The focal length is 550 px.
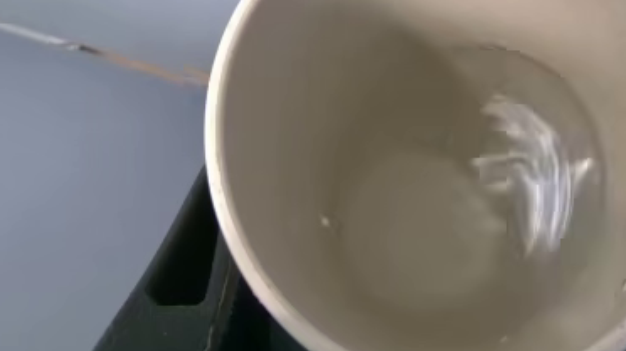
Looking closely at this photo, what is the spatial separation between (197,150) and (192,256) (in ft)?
1.188

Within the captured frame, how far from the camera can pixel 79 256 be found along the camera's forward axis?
0.352 metres

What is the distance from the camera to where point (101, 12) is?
0.361 m

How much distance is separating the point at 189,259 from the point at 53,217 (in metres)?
0.286

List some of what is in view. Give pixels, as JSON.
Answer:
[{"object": "beige cup", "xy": [461, 138]}]

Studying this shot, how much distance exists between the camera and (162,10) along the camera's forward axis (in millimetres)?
372

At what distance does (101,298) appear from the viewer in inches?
13.99

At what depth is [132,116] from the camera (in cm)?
40.6

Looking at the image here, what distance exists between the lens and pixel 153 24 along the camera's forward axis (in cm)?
38.3

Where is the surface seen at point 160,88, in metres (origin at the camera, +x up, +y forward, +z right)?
(0.067, 0.434, -0.115)

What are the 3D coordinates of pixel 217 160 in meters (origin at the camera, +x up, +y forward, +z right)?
(0.002, 0.076, -0.013)

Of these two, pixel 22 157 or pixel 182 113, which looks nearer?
pixel 22 157

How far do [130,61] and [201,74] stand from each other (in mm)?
62

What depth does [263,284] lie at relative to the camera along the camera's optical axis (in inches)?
2.84

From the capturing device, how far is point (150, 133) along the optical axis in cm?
41.5

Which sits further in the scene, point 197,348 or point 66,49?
point 66,49
